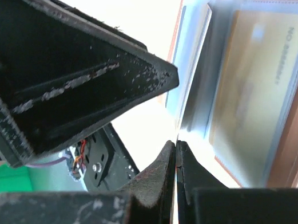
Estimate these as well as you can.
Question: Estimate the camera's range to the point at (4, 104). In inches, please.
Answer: 3.8 in

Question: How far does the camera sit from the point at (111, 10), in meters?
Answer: 0.326 m

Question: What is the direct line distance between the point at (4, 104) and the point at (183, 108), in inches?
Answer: 3.7 in

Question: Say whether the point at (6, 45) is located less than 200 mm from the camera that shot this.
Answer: yes

